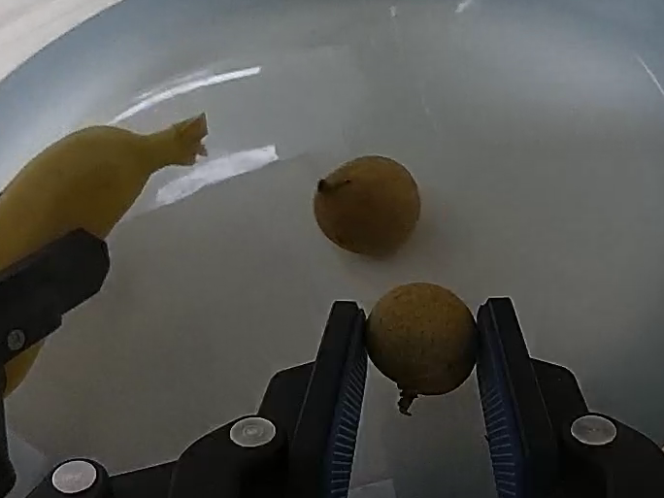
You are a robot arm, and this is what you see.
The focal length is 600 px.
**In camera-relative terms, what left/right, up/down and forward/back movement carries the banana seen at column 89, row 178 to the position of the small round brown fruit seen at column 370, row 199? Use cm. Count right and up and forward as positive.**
(+7.2, -0.5, +1.1)

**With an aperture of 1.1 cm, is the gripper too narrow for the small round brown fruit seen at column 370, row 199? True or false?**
True

